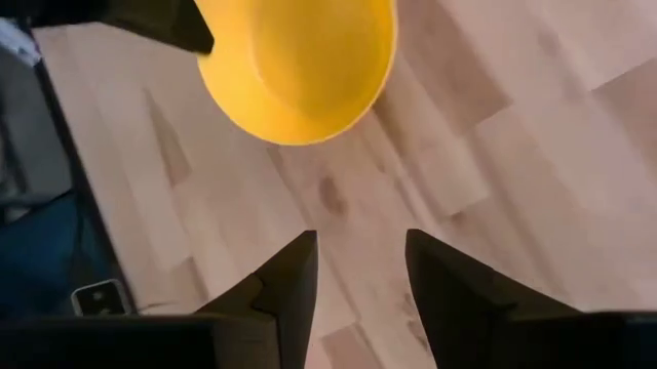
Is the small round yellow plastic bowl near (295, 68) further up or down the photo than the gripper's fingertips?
up
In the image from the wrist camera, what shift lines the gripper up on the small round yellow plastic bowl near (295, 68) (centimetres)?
3.9 to the left / 5.2 up
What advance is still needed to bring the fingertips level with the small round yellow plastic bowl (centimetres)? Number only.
14.3
